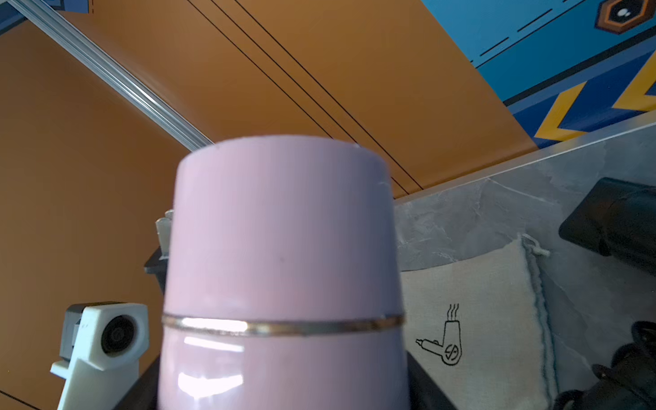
Of the spot at (277,282) and the beige bag @ (478,305), the one with the larger depth is the beige bag @ (478,305).
From where the picture was taken, the spot at (192,176) is about 6.9 cm away.
The real-world distance between the beige bag @ (478,305) and the spot at (502,183) is approximately 18.8 cm.
From where the picture was taken, the spot at (99,116) is about 67.3 cm away.
Out of the spot at (576,405) and the spot at (120,290), the one further from the camera is the spot at (120,290).
